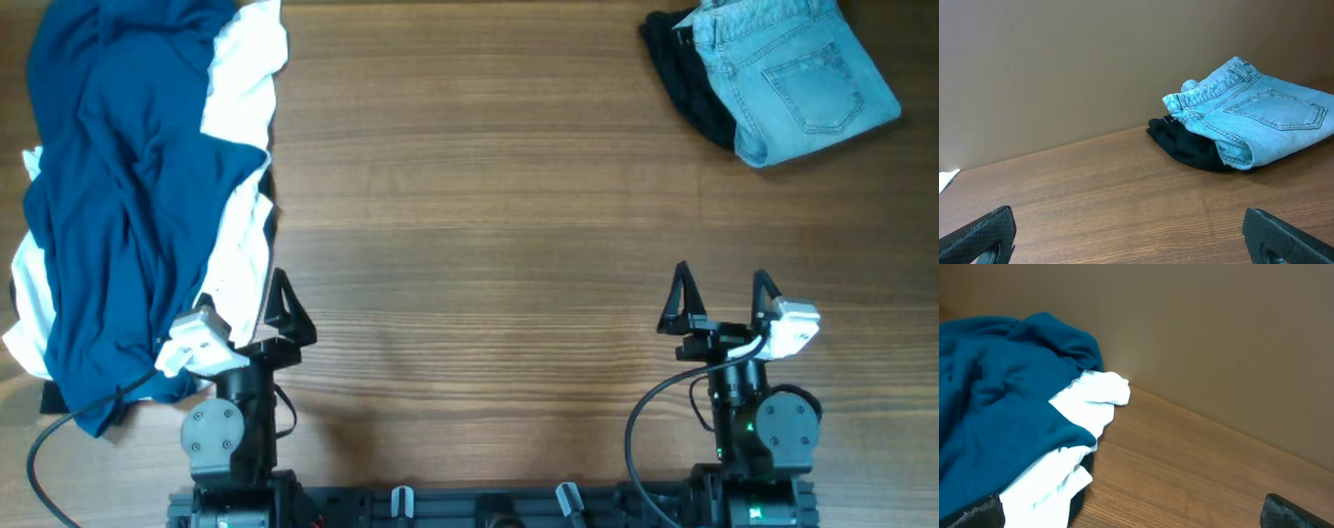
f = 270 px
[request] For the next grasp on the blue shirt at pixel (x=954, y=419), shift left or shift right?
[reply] With the gripper as reference, the blue shirt at pixel (x=954, y=419) sits to the left.
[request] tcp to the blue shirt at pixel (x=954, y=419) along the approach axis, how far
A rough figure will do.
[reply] The approach depth from the fingertips to the blue shirt at pixel (x=954, y=419) is about 18 cm.
